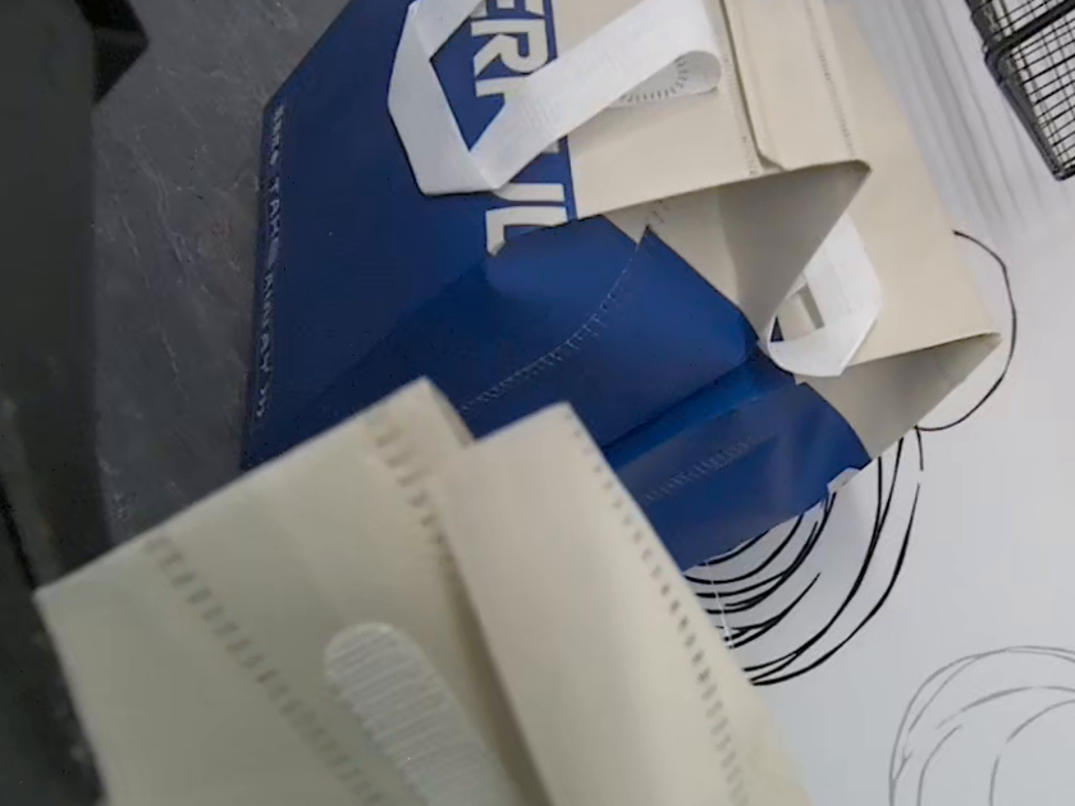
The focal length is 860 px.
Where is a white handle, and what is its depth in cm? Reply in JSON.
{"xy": [841, 280], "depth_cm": 33.9}
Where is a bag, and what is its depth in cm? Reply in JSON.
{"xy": [585, 126], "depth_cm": 27.2}
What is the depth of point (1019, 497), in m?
0.528
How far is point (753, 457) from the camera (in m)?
0.399
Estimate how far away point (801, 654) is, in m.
0.603
